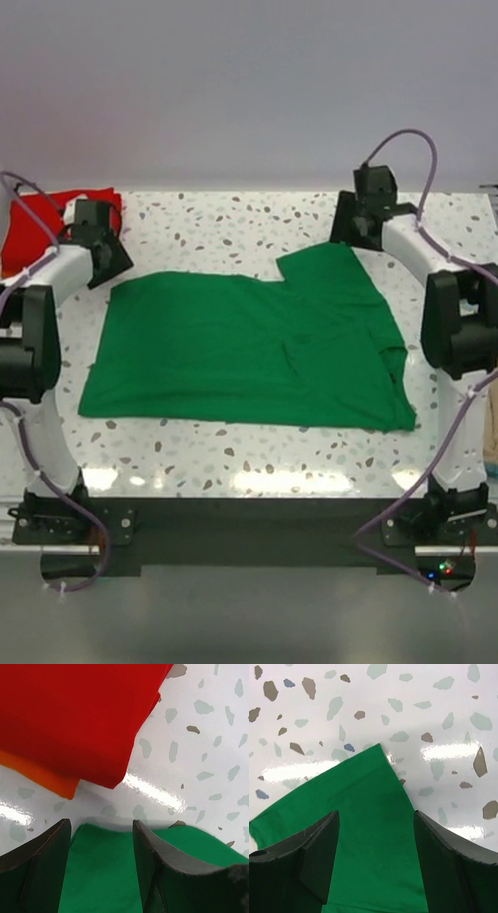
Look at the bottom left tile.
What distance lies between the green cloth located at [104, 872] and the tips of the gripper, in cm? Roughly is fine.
Looks like 7 cm.

